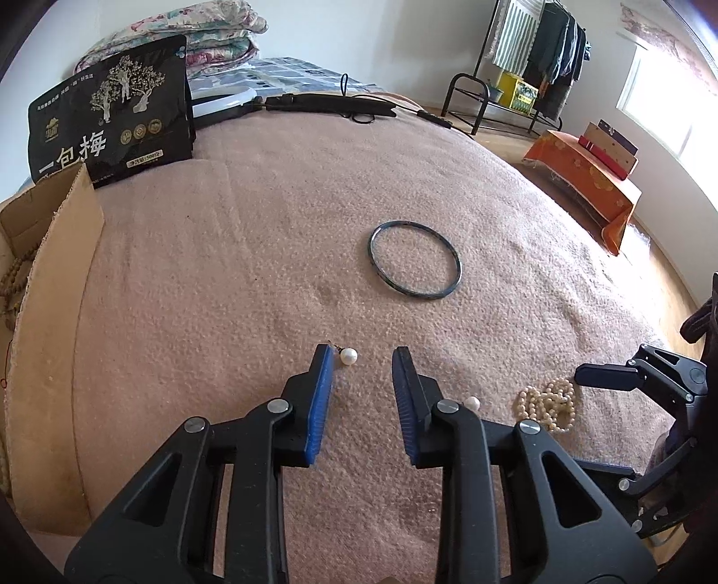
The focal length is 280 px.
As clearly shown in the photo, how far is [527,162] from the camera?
1.358m

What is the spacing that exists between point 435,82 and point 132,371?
2318 millimetres

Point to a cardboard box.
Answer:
[50,279]

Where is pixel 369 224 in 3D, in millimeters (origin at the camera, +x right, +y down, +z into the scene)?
(7, -45, 210)

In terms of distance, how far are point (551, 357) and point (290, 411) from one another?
180mm

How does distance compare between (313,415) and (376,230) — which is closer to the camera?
(313,415)

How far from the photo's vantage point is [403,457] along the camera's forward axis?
4.37 inches

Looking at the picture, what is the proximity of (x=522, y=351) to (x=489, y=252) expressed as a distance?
9.2cm

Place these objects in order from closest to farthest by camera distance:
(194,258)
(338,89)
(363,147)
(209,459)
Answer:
1. (209,459)
2. (194,258)
3. (363,147)
4. (338,89)

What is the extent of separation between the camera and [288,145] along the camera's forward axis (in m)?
0.283

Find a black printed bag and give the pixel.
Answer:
(112, 121)

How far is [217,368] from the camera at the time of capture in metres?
0.122

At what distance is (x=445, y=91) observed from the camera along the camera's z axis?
1.757 m

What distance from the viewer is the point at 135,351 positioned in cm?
11.4

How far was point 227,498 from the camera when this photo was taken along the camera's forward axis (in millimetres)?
83

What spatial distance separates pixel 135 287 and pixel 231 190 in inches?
4.62

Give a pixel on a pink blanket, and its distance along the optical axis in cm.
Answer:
(251, 252), 17.3 cm

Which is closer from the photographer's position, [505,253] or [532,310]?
[532,310]

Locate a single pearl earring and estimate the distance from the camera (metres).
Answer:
(349,357), 0.135 metres

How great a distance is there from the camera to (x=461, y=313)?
17.1 centimetres

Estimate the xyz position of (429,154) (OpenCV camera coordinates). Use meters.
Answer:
(0.089, -0.167, 0.325)
